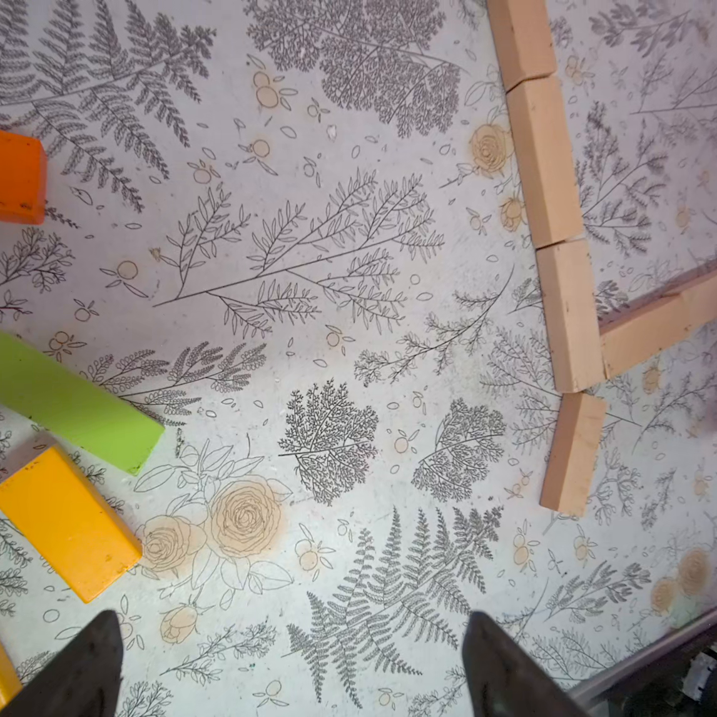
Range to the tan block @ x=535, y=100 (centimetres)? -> Approx. 25.0 cm
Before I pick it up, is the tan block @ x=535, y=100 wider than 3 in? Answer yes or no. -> No
